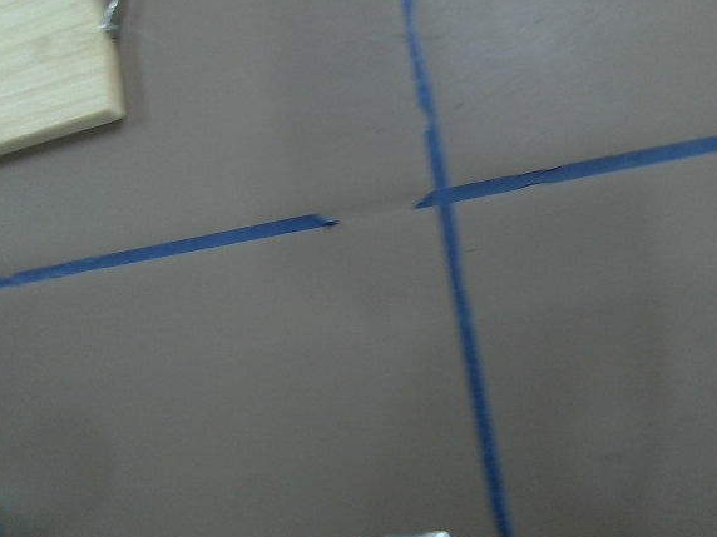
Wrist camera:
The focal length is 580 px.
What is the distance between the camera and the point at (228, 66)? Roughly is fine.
approximately 42 centimetres
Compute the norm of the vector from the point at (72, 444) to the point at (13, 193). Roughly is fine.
approximately 20 centimetres
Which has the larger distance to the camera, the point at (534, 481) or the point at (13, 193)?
the point at (13, 193)
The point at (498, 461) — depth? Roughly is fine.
approximately 35 centimetres
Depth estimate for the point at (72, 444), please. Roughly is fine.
approximately 43 centimetres
